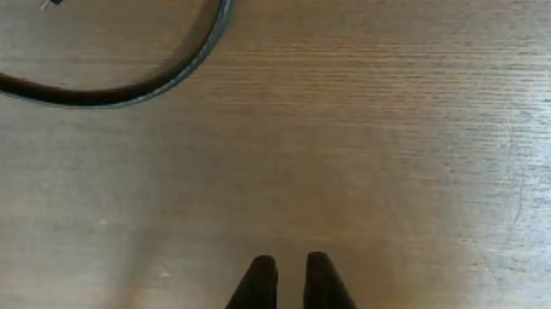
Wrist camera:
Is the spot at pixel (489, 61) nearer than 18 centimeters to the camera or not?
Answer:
No.
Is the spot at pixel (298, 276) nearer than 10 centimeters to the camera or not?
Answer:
No.
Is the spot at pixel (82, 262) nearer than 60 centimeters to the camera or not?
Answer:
Yes.
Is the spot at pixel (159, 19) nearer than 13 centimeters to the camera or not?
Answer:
No.
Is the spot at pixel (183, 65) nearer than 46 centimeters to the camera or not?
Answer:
Yes.
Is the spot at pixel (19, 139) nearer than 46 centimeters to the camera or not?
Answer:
Yes.
